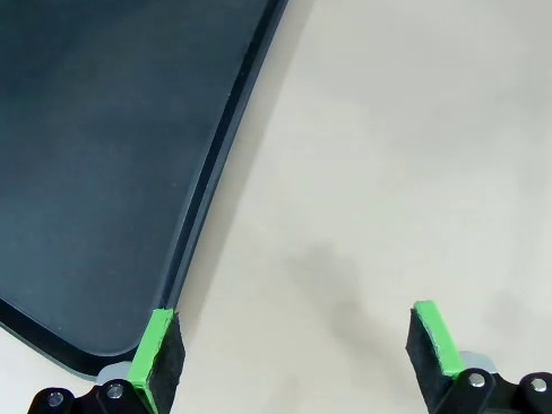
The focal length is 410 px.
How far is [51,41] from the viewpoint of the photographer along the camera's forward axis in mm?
244

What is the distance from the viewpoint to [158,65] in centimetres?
23.3

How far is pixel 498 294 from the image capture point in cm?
21.1

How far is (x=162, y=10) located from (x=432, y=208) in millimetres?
204

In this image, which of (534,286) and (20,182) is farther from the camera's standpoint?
(20,182)

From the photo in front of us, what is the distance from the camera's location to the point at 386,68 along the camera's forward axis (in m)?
0.22

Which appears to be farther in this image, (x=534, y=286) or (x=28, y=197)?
(x=28, y=197)

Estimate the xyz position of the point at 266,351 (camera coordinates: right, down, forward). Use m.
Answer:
(-0.006, 0.084, 0.228)

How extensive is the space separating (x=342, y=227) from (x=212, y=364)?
112 millimetres

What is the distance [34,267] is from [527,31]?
14.12 inches

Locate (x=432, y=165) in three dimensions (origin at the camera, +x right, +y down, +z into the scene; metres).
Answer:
(0.087, -0.023, 0.216)

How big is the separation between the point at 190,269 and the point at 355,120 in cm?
12.7

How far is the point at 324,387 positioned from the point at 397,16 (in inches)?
8.82

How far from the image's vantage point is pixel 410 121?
0.22 metres

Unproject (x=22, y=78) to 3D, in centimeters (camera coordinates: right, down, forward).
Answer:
(-18.5, -9.2, 24.7)

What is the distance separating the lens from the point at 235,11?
0.23m

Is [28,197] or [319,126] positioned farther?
[28,197]

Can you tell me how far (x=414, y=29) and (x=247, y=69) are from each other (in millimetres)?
102

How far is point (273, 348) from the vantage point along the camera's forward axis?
227 millimetres

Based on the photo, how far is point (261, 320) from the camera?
0.748 feet

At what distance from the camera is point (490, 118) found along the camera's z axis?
0.21m
